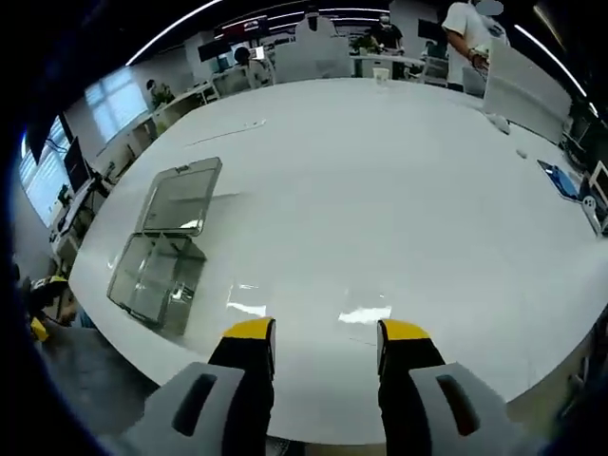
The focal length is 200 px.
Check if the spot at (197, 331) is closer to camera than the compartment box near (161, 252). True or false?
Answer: true
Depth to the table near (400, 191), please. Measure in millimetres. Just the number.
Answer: 265
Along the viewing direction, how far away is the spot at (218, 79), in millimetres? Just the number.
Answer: 1447
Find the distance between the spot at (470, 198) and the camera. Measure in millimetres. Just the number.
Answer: 245
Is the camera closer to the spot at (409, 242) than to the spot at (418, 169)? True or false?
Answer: true
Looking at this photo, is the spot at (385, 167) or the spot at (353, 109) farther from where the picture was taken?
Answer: spot at (353, 109)
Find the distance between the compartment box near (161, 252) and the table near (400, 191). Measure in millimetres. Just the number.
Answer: 369
